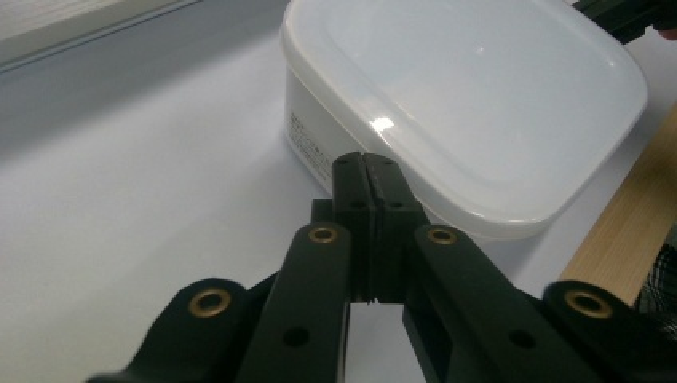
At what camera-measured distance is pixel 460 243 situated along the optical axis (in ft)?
0.242

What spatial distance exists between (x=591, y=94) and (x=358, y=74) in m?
0.090

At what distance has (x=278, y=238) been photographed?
0.147m

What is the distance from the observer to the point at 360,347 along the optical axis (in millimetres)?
134

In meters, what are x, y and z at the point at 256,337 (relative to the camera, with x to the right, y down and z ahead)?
(-0.012, 0.022, 0.051)

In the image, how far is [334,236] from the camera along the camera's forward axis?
7.6 cm

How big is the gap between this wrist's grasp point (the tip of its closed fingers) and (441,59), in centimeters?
5.6

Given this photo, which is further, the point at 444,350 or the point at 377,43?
the point at 377,43

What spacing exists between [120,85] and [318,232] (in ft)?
0.481

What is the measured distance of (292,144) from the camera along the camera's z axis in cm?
16.1

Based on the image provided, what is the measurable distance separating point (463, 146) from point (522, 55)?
56 mm

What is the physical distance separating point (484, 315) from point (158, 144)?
15.1cm

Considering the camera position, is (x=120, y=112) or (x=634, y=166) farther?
(x=634, y=166)

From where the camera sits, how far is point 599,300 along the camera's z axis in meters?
0.060

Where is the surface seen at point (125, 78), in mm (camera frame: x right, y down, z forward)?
(-104, -55, 168)

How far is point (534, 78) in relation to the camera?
12.6 centimetres

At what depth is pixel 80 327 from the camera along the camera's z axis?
0.119m

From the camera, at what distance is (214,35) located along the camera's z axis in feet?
0.628

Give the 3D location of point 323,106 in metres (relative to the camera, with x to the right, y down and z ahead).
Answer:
(-0.005, -0.028, 0.111)

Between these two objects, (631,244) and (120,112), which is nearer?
(120,112)

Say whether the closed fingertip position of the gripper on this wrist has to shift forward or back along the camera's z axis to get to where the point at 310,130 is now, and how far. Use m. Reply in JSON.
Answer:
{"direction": "forward", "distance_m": 0.020}

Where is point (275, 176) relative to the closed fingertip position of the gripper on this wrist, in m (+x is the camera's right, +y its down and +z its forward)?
(-0.039, -0.009, 0.049)

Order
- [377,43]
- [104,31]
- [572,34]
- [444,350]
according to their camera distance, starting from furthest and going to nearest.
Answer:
[104,31]
[572,34]
[377,43]
[444,350]

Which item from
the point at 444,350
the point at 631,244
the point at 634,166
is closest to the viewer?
the point at 444,350

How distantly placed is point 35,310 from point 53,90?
0.326 feet

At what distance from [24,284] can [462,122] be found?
0.160 meters

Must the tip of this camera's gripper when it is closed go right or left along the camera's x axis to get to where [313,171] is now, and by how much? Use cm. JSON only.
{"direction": "left", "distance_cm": 2.1}
